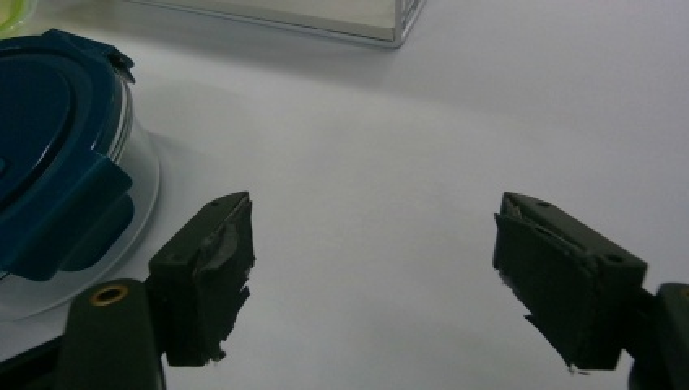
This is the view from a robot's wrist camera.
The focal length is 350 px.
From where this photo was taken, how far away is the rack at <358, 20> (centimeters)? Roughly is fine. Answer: That's 25 centimeters.
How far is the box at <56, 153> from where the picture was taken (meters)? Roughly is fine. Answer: I'd say 0.14 meters.
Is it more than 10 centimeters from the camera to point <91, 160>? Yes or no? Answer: Yes.
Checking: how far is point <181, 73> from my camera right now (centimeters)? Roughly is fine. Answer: 27 centimeters from the camera.
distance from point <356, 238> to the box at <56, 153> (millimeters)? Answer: Somewhere around 136 millimeters.
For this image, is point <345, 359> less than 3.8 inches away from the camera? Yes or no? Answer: No.
